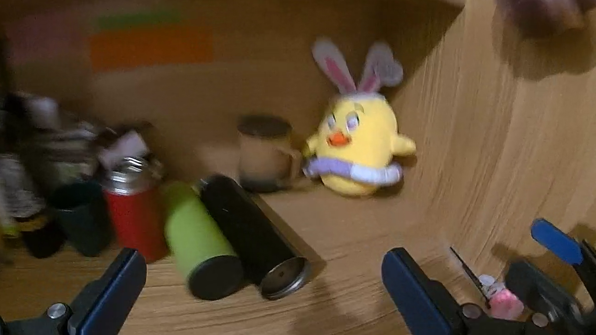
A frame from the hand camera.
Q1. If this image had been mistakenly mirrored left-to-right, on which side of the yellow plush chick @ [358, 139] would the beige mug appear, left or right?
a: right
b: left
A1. a

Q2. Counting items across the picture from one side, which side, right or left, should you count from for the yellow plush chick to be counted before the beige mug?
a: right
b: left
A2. a

